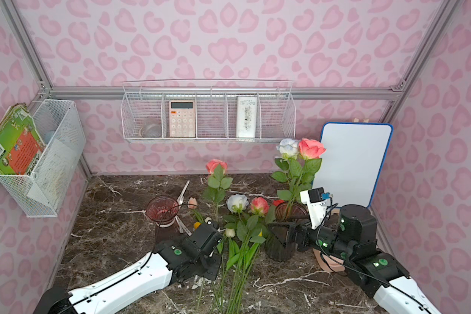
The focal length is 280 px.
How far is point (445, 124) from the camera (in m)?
0.83
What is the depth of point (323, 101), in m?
1.02
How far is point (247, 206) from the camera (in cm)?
107.6
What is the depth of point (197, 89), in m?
0.96
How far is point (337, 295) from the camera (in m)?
0.89
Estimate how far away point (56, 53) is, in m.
0.89
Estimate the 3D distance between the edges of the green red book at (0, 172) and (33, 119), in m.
0.18
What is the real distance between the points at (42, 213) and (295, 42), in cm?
91.3
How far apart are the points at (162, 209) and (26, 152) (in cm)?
40.5
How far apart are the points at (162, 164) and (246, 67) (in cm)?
53.6
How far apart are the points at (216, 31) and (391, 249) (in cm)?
96.8
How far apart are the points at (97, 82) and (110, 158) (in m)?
0.34
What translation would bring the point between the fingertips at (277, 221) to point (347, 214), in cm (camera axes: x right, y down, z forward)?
10.0, -3.0, -16.8
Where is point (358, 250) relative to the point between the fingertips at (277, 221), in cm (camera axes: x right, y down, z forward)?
12.0, 4.3, -17.2
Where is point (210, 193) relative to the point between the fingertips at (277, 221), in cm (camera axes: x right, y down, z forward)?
-17.2, -7.6, 18.5
